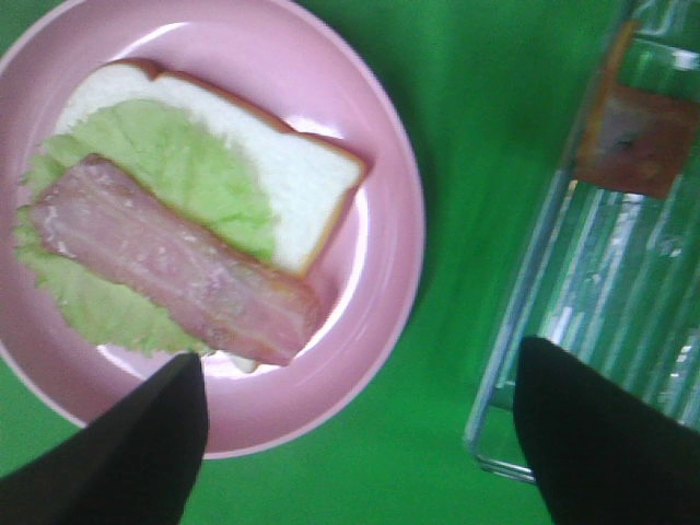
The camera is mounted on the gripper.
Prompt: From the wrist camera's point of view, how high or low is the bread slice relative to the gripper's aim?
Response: up: 1.6 cm

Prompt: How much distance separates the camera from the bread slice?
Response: 23.0 cm

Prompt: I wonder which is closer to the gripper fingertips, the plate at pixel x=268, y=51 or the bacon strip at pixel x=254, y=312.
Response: the bacon strip

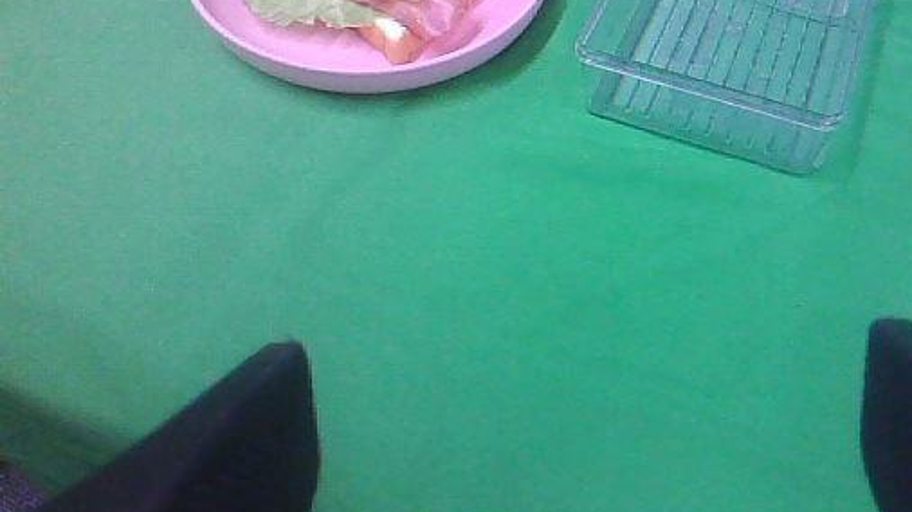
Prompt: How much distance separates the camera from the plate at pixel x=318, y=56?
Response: 48.0 cm

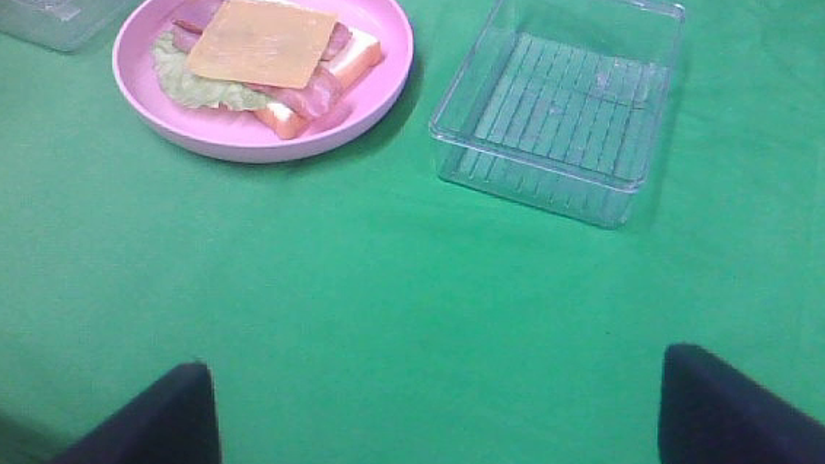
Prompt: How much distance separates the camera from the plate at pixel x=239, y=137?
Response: 48.1 cm

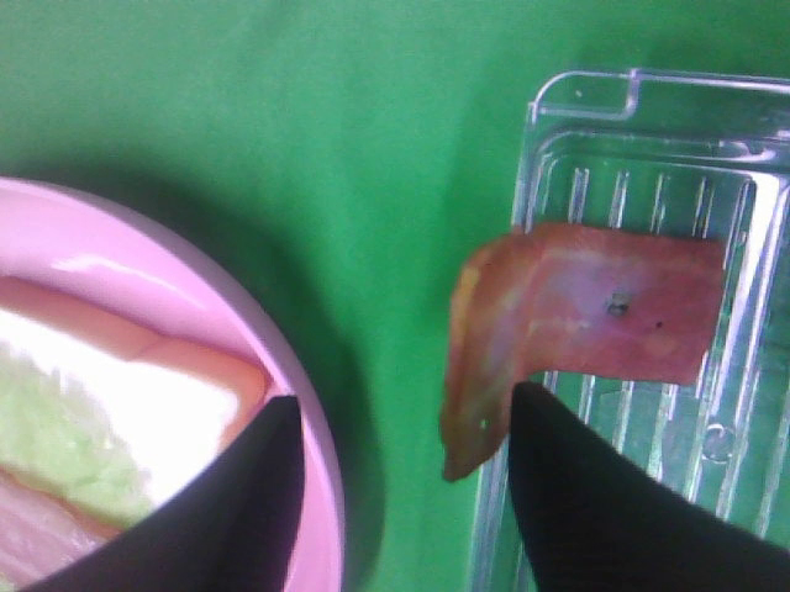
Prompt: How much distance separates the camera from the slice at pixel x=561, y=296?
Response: 17.7 cm

